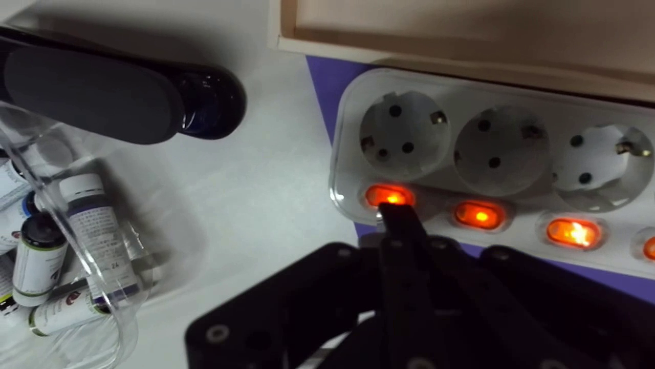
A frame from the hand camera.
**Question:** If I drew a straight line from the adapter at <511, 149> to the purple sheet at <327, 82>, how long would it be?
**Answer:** My estimate is 9.9 centimeters.

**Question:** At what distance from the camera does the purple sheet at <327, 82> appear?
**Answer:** 20.3 centimeters from the camera.

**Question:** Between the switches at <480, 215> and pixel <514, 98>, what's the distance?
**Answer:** Somewhere around 5.3 centimeters.

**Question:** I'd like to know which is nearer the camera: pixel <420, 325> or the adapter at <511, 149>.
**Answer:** It looks like pixel <420, 325> is nearer.

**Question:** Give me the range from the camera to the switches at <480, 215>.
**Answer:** The camera is 17.3 centimeters from the switches at <480, 215>.

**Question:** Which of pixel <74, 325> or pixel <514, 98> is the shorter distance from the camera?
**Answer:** Pixel <514, 98> is closest.

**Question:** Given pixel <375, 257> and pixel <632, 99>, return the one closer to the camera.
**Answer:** The nearer one is pixel <375, 257>.

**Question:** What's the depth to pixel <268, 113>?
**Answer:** Around 21.4 centimeters.

